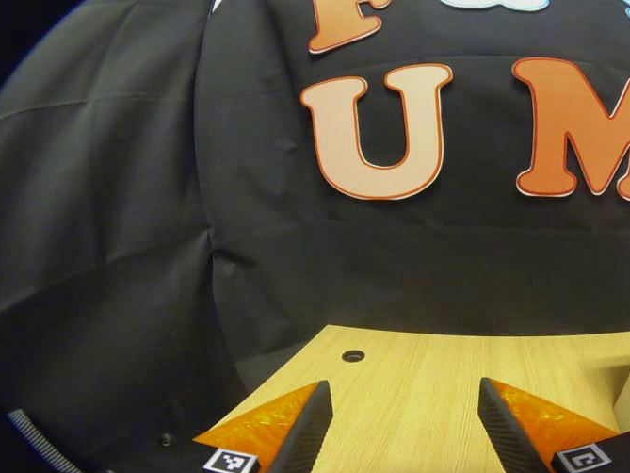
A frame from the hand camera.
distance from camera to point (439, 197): 55.5 cm
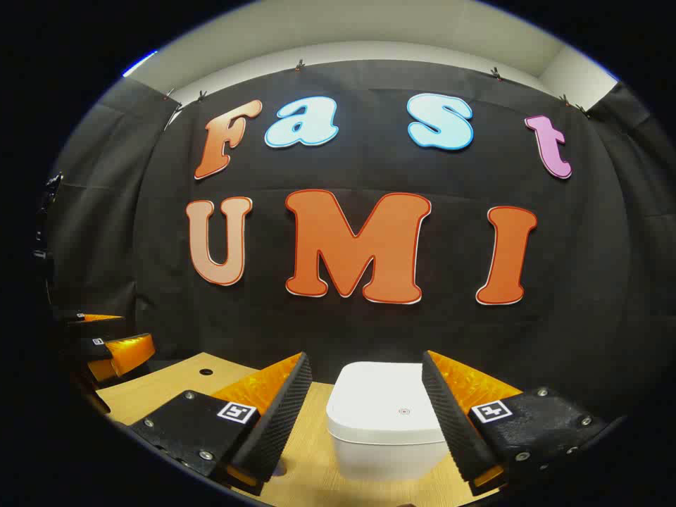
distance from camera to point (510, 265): 44.4 cm
